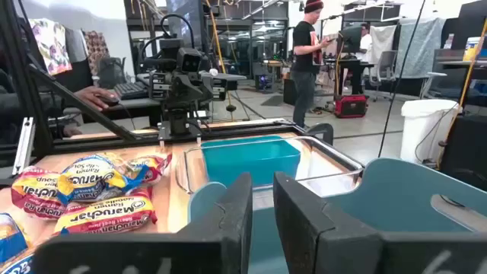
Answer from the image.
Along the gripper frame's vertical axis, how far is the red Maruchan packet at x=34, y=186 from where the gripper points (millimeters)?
down: 144 millimeters
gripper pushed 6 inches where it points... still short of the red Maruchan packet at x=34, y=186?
yes
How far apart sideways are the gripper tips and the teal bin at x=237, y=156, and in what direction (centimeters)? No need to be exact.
left: 2 centimeters
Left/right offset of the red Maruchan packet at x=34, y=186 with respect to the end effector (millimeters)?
left: 328 millimeters
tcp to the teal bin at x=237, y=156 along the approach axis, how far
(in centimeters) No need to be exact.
approx. 35 centimeters
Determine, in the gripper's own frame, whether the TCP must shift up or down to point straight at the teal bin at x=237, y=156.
down
